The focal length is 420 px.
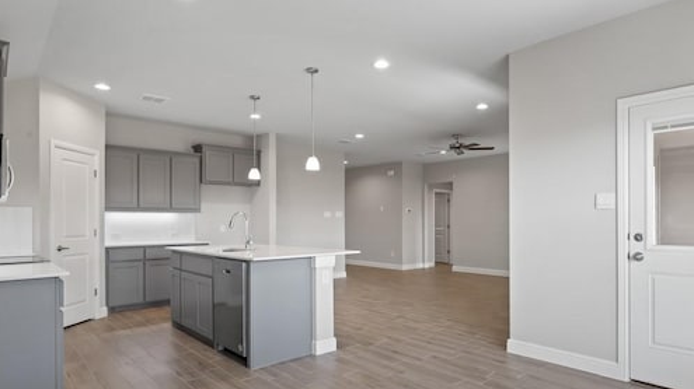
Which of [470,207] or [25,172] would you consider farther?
[470,207]

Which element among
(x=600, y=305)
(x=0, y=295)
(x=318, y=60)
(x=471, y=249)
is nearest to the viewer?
(x=0, y=295)

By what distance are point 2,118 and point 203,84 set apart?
2.14 metres

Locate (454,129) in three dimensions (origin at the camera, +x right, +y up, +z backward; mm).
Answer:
(1845, 1103, -7072)

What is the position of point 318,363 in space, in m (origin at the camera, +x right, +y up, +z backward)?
(-0.24, -1.46, -3.55)

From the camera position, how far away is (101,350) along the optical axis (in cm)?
400

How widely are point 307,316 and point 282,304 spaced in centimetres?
30

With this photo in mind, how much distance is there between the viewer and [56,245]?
15.8ft

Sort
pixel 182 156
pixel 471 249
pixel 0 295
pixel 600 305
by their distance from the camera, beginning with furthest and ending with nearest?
1. pixel 471 249
2. pixel 182 156
3. pixel 600 305
4. pixel 0 295

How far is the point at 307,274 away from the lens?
3.82 meters

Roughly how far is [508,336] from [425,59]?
2.92 metres

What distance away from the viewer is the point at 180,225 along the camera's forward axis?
6.69 meters

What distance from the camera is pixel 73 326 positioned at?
4.93 meters

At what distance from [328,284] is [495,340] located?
1787 mm

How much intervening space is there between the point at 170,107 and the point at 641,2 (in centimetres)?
525

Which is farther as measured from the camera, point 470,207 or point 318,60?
point 470,207

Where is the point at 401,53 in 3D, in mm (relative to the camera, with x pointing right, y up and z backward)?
(511, 1294, -3900)

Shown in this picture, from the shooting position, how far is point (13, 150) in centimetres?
462

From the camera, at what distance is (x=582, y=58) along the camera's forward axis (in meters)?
3.37

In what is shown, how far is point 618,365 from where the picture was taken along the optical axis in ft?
9.90

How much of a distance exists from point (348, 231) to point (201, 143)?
5684 millimetres

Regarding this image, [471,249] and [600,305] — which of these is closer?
[600,305]

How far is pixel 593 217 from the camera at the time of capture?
3235 mm
